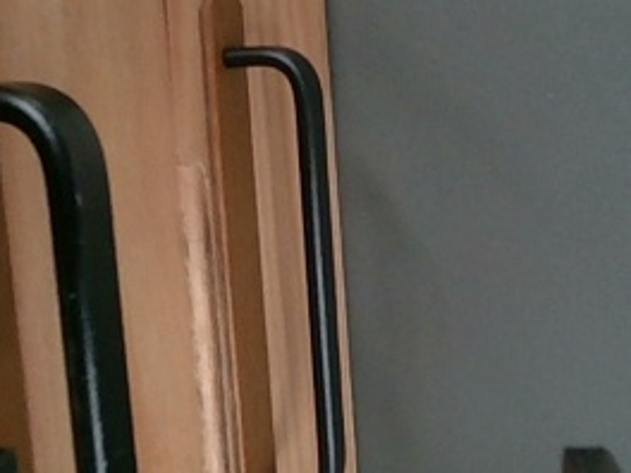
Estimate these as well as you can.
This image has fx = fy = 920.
What's the depth of the surface at [221, 323] in this frame? Tell me briefly. Answer: Close to 31.7cm.
For this image, is the thin black bar handle located at [94, 388] less than 30cm away from the camera? Answer: Yes.
How far away does the surface at [558, 101] sit from the point where this was shot? Tell me briefly. Answer: It's 40.9cm away.
